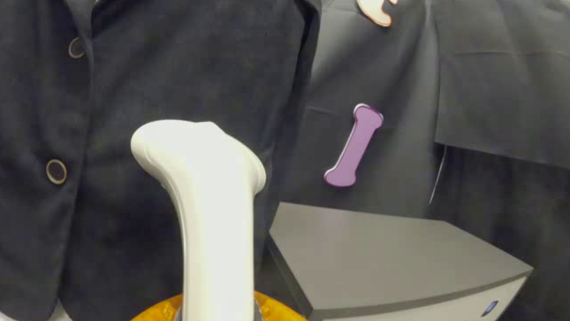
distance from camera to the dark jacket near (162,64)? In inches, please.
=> 8 inches.
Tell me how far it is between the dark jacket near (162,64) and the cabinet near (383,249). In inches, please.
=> 15 inches.
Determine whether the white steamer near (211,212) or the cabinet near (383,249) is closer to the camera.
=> The white steamer.
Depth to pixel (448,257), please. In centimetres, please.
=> 37 centimetres.
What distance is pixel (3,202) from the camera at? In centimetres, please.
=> 15 centimetres.
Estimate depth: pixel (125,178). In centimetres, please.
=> 20 centimetres.
